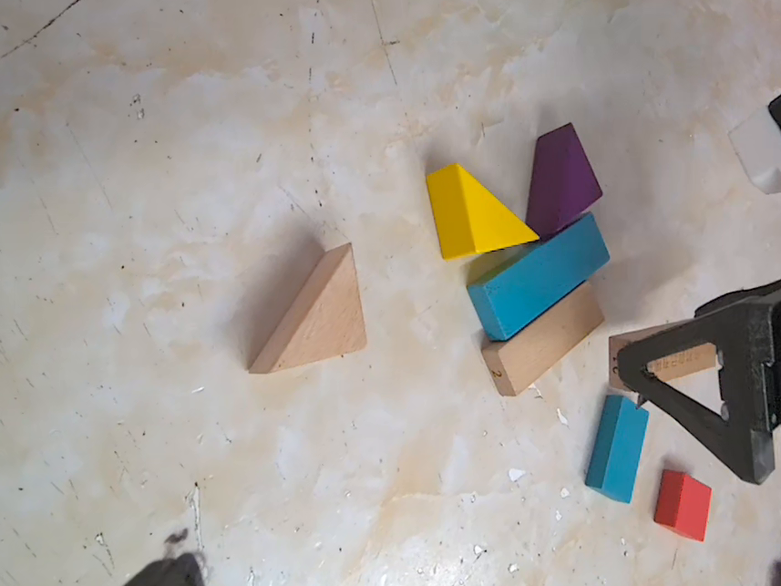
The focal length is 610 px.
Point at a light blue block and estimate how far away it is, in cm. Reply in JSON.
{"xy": [518, 289], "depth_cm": 31.0}
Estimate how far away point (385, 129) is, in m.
0.297
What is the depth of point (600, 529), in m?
0.341
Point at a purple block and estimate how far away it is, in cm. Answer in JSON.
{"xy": [567, 187], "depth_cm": 32.6}
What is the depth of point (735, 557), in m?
0.407
